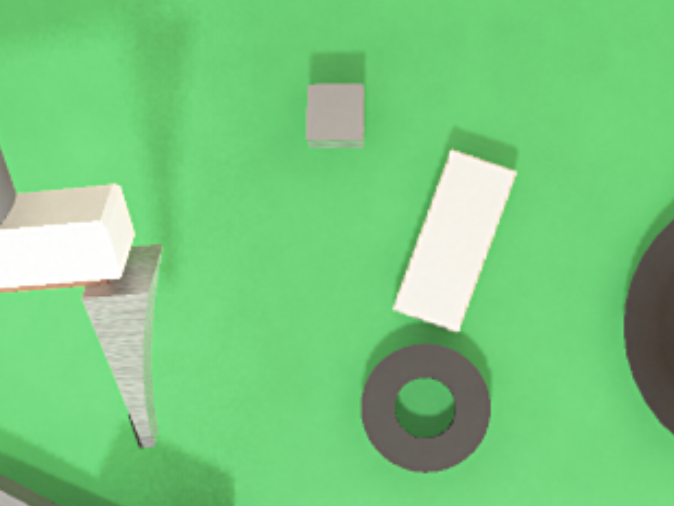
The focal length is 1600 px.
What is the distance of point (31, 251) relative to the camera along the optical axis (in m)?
0.662

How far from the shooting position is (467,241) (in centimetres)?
84.7

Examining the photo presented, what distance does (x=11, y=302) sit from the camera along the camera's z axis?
2.872 ft

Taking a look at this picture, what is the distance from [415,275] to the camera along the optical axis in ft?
2.776

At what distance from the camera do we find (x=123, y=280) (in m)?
0.678

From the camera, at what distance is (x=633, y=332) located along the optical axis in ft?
2.773
